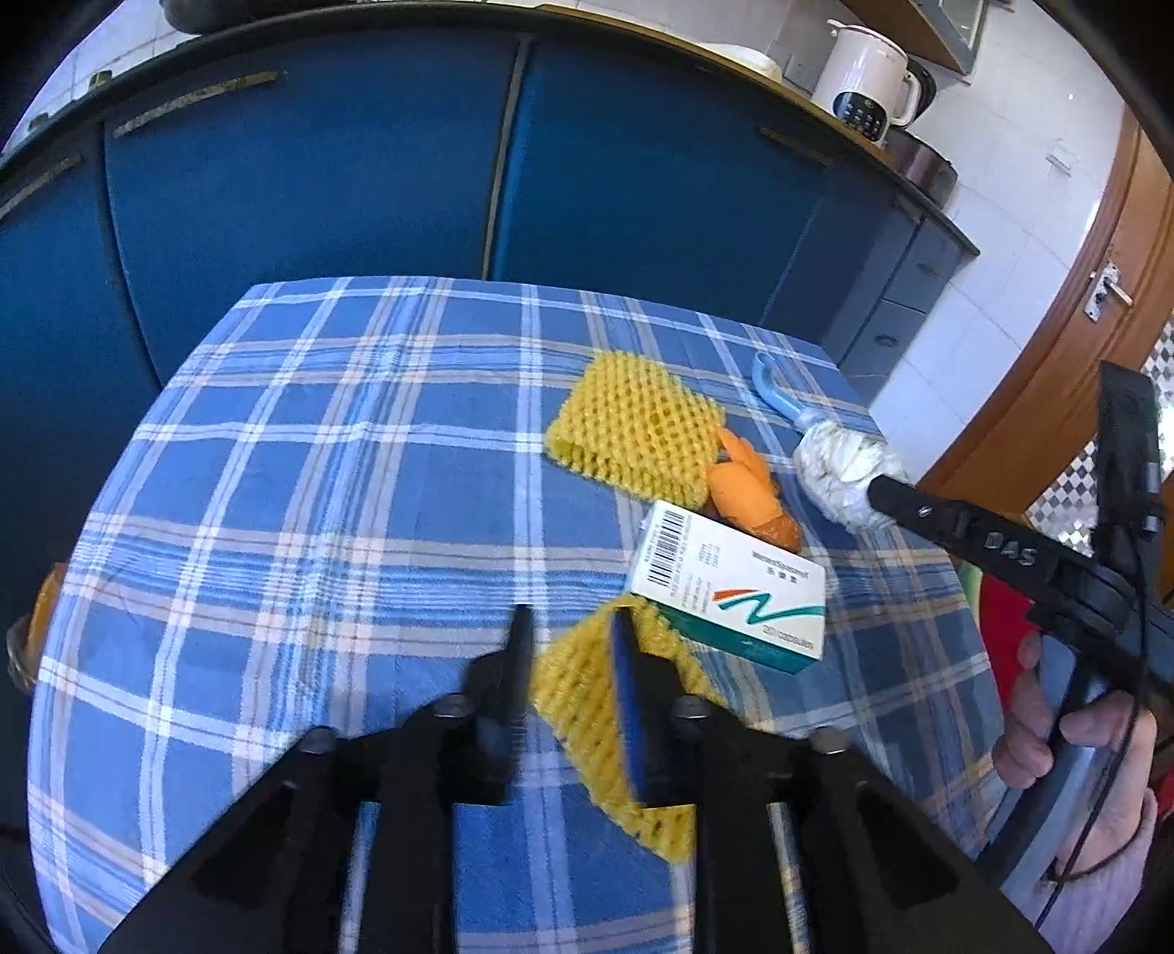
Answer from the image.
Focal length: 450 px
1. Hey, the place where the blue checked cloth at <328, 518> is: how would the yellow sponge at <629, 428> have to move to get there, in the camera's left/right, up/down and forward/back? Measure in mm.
left 134 millimeters; down 42 millimeters; back 38 millimeters
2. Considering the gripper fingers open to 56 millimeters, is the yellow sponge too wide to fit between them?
yes
